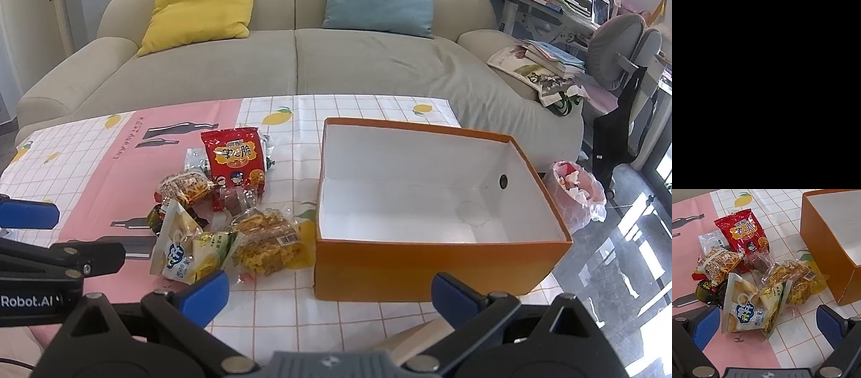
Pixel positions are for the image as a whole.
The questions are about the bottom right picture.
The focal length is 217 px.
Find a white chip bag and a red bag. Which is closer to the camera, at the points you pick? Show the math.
White chip bag: pixel (751, 310), depth ≈ 32.8 cm
Red bag: pixel (745, 235), depth ≈ 44.8 cm
Depths: 32.8 < 44.8
Closer: white chip bag
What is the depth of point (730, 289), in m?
0.340
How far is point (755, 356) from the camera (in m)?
0.327
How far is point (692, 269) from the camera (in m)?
0.458
